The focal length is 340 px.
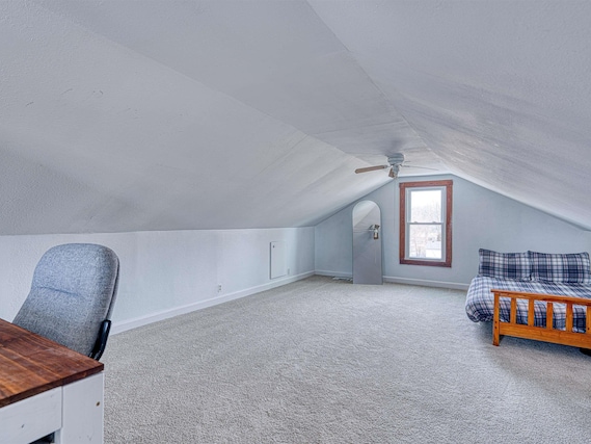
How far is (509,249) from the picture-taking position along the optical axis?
5.63 metres

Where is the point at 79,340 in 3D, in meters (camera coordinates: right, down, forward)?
(-0.75, 0.41, 1.18)

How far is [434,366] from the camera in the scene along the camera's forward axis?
2810 mm

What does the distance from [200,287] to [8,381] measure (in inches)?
150

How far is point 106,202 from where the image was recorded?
291 centimetres

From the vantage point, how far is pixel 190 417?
2032 mm

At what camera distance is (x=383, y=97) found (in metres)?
2.37

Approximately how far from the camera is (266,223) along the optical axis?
5.42 meters

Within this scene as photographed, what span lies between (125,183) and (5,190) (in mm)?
750

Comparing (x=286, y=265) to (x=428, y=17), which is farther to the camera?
(x=286, y=265)

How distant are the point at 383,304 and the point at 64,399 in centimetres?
456

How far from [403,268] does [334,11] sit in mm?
5720

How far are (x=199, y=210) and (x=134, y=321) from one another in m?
1.37

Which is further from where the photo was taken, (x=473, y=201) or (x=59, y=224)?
(x=473, y=201)

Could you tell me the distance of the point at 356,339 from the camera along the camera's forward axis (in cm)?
344

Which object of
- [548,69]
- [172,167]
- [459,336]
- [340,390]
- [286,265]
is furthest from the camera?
[286,265]

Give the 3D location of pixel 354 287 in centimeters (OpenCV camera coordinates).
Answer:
(104, 115, 604)

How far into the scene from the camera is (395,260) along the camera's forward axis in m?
6.48

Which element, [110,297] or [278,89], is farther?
[278,89]

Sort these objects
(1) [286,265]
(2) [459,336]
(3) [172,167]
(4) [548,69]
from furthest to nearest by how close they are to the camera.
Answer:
(1) [286,265]
(2) [459,336]
(3) [172,167]
(4) [548,69]

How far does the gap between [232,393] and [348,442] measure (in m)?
0.87

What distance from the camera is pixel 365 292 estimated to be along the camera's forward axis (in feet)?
18.5

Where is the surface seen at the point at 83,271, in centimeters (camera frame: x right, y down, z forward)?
(-78, 18, 126)
